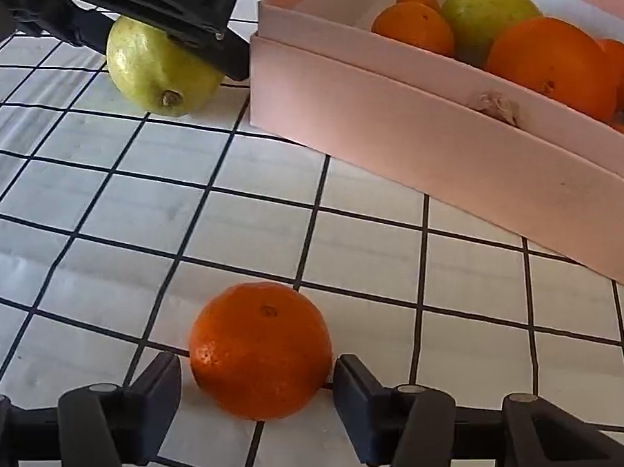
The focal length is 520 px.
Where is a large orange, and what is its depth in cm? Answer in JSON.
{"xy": [262, 353], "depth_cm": 12.3}
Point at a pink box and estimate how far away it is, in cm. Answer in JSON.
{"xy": [388, 107], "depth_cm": 20.3}
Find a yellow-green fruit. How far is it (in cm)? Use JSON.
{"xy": [154, 73], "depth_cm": 22.4}
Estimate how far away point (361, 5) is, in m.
0.30
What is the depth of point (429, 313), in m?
0.19
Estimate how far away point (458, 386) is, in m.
0.17
